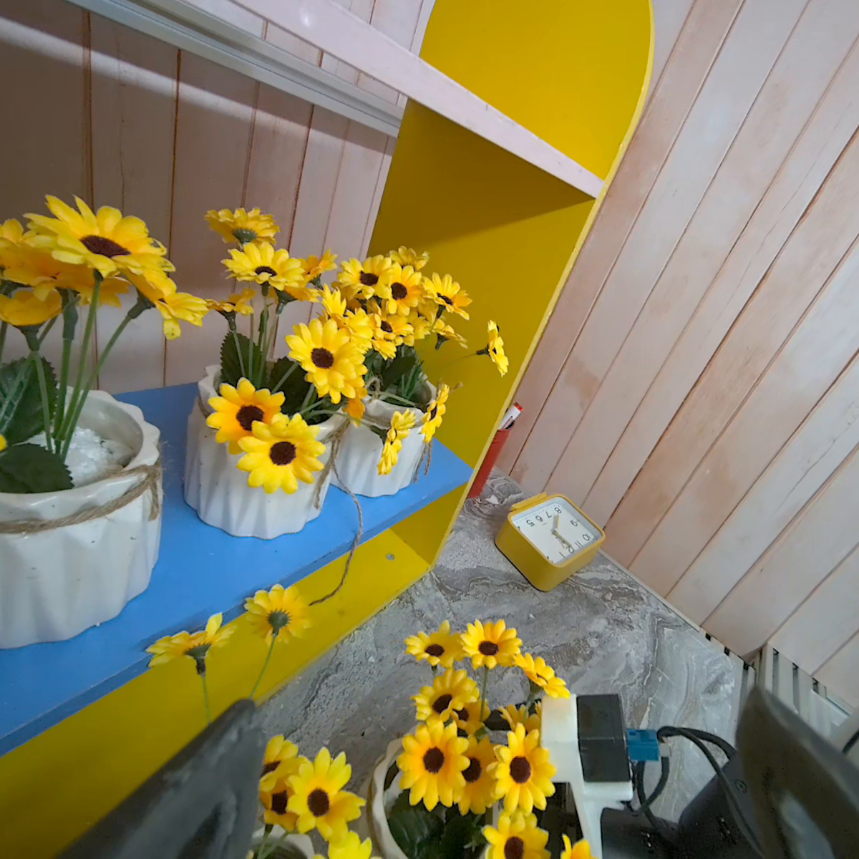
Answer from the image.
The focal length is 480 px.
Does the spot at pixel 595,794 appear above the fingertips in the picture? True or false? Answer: false
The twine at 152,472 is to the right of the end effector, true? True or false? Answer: false
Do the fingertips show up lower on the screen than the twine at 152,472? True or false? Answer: true
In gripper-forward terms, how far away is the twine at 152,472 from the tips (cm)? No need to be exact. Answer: 13 cm
